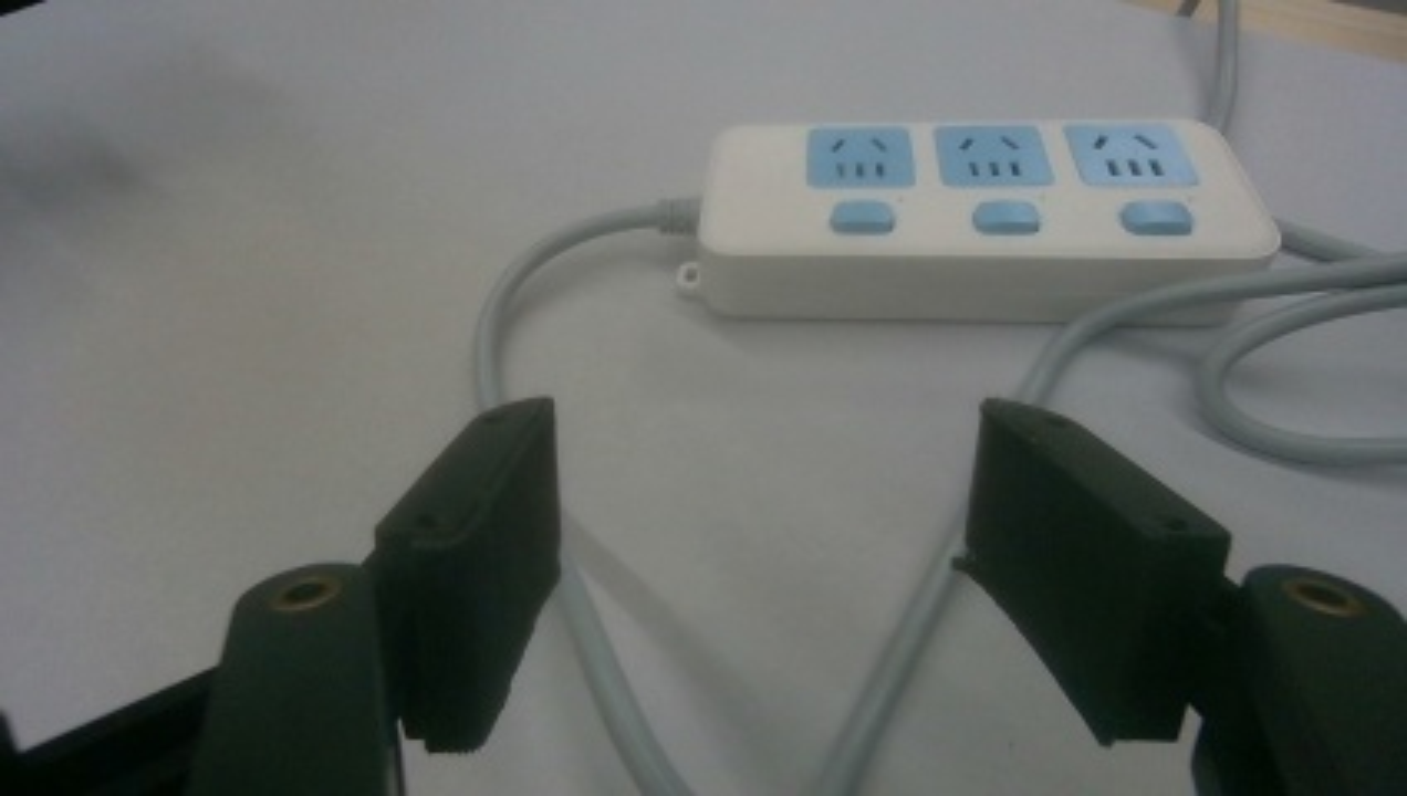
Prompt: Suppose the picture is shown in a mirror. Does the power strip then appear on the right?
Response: no

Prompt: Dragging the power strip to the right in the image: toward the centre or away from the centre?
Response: away from the centre

